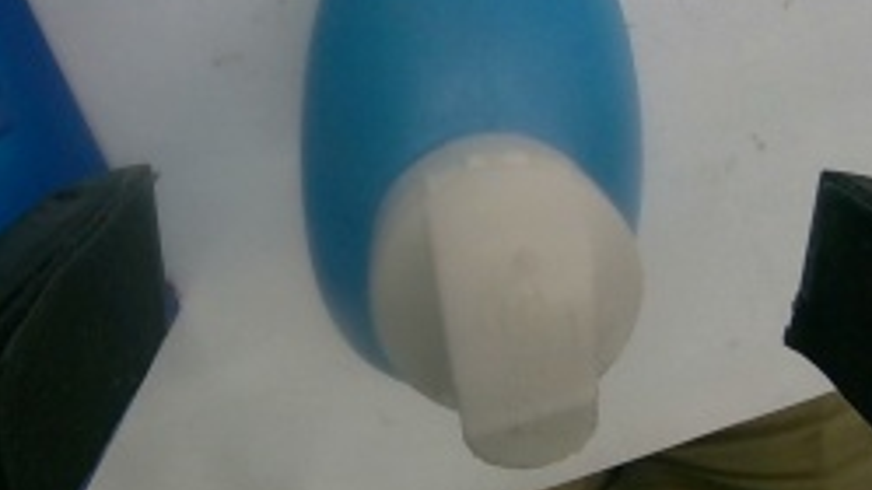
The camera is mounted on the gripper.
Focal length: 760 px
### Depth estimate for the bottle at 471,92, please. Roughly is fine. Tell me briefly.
10 centimetres from the camera.

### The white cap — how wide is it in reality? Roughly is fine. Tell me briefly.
Best guess: 3 centimetres.

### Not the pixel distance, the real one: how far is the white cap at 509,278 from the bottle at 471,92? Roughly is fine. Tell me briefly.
It's about 3 centimetres.

